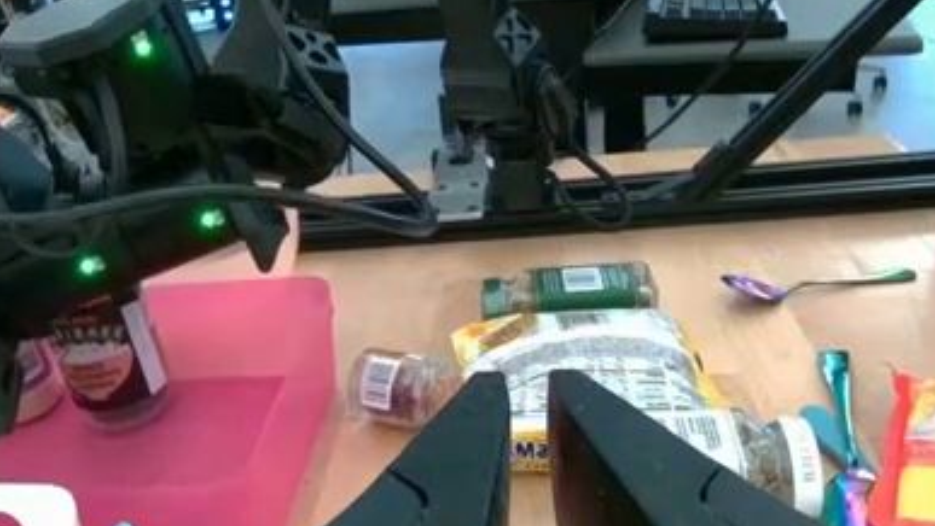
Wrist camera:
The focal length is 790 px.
- If a wipe transition reveals the image starting from the right edge, is the gripper revealed before or after the small dark jar seen at column 102, row 353?
- Before
- If you counted objects on each side of the photo's vertical midline, which side's count, left or right, would include the small dark jar seen at column 102, row 353?
- Left
